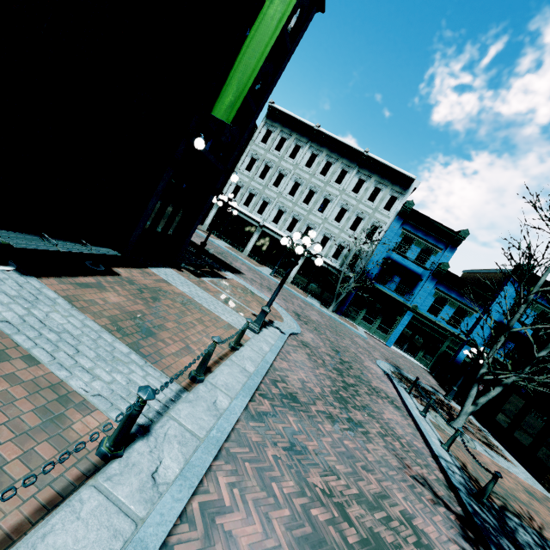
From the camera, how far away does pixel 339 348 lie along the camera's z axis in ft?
45.0

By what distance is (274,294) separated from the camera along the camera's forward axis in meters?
8.66

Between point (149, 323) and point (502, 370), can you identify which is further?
point (502, 370)

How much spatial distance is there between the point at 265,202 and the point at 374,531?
989 inches

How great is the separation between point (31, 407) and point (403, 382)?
49.6 feet

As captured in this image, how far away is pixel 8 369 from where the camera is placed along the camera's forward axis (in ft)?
10.6

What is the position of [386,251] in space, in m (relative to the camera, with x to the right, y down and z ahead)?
(9.15, -1.94, 22.61)

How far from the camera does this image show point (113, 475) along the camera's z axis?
2779 mm

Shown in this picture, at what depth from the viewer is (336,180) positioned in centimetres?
2536

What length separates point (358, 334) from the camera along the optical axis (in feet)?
70.2

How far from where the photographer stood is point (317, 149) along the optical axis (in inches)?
1003

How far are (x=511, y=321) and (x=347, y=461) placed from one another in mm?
9405

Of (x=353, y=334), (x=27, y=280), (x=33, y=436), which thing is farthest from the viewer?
(x=353, y=334)

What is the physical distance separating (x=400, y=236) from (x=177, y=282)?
20776 mm

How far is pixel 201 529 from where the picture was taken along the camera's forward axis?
291cm

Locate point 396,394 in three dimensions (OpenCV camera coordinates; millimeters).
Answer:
(5210, 5136, 11781)

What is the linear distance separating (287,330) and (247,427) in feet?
20.8

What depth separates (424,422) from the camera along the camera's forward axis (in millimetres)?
9914

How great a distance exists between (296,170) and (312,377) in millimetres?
21803

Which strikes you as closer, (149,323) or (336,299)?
(149,323)

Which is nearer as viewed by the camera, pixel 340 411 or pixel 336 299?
pixel 340 411

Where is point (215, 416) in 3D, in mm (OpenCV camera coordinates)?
(-945, 2237, 4352)

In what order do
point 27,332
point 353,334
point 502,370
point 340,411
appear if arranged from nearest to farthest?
1. point 27,332
2. point 340,411
3. point 353,334
4. point 502,370
